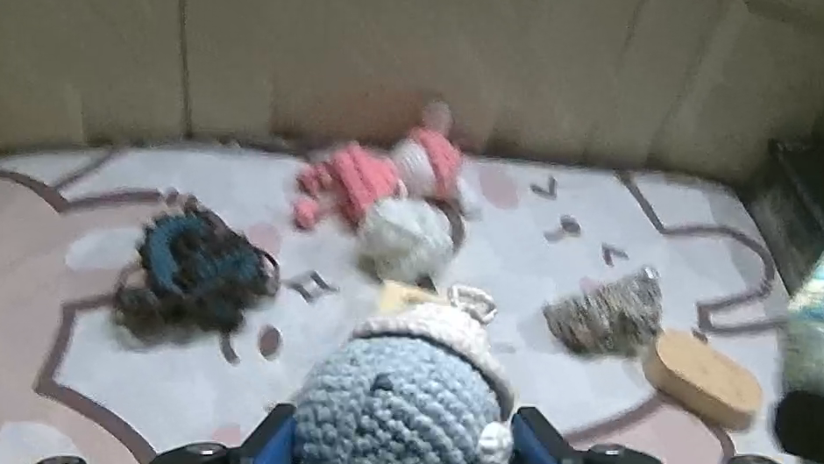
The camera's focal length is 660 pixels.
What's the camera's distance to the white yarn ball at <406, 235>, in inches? I'd say 16.9 inches.
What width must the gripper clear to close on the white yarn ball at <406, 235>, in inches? Probably around 2.5 inches.
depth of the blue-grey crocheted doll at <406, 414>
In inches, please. I'd say 4.9 inches.
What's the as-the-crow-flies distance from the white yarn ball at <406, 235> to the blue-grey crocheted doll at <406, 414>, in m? Around 0.309 meters.
